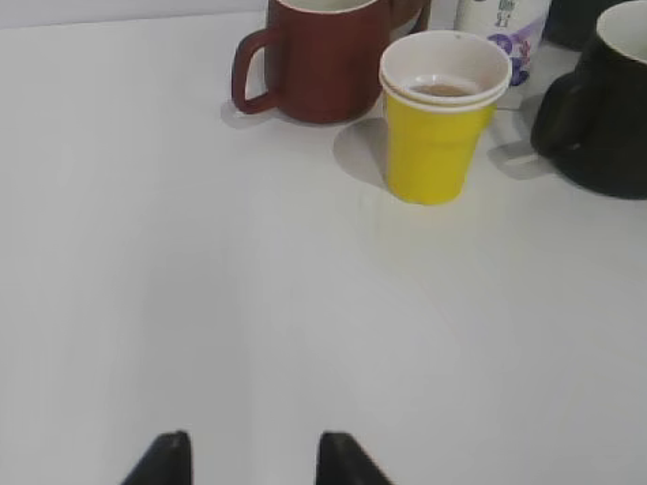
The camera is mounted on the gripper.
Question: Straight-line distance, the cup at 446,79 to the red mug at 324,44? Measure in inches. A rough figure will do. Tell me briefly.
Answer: About 3 in apart.

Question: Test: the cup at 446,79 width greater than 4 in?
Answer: no

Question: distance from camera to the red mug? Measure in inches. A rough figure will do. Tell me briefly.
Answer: 17 in.

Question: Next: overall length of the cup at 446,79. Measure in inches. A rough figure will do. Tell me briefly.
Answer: 4 in.

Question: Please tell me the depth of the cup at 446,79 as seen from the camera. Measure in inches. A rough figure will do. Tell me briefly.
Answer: Depth: 16 in.

